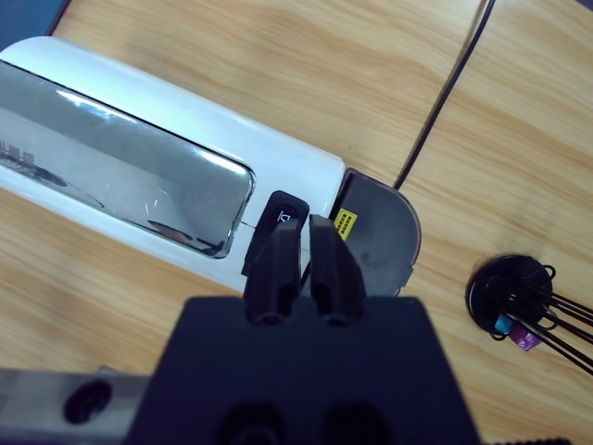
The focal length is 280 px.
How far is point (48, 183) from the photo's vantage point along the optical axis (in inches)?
5.38

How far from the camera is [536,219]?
34.7 cm

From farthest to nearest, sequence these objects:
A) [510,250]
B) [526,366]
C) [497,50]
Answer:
1. [526,366]
2. [510,250]
3. [497,50]

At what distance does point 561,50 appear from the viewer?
31.2cm

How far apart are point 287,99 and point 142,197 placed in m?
0.252

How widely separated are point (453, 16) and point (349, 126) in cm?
17.0

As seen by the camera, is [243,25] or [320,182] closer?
[320,182]

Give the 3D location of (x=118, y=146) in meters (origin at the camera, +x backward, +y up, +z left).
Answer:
(-0.131, 0.043, 0.089)

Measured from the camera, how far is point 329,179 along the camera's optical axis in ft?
0.474

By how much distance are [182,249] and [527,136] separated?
40.5 cm

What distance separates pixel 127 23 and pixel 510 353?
0.654 metres

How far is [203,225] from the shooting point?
13.6cm

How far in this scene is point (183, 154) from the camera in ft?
0.436

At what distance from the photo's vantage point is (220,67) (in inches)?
12.90

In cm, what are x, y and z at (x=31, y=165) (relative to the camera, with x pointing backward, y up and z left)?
(-13.3, 3.5, 13.6)

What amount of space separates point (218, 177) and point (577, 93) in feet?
1.453

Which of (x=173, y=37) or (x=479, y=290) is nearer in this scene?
(x=173, y=37)

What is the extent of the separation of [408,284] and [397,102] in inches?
9.02

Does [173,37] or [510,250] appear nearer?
[173,37]

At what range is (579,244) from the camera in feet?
1.153

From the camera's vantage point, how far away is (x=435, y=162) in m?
0.339

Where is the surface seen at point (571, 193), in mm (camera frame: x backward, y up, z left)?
(-341, 53, -339)

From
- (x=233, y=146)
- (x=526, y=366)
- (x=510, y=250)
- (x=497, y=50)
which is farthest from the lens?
(x=526, y=366)
